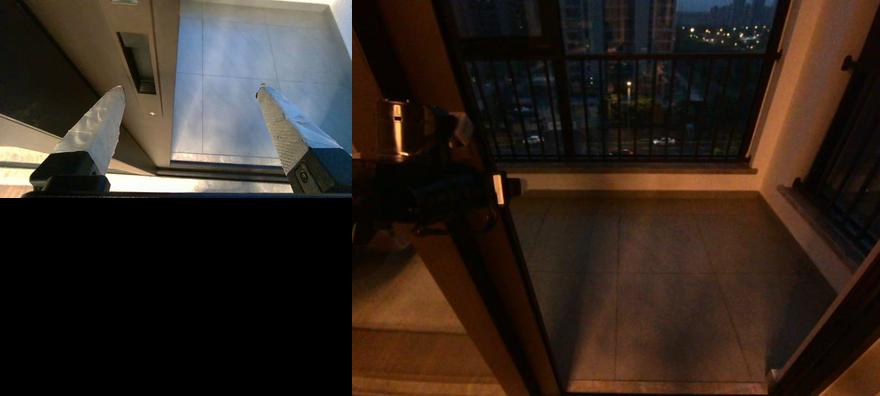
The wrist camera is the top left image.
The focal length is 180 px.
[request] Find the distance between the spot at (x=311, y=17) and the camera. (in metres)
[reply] 1.696 metres
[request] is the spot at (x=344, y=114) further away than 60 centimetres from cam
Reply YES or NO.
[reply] YES
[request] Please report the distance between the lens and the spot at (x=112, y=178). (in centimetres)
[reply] 105.6 centimetres
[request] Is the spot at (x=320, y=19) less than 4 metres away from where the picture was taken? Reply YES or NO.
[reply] YES
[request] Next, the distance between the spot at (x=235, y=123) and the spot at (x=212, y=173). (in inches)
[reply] 15.4 inches
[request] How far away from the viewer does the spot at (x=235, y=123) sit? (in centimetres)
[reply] 126.1 centimetres
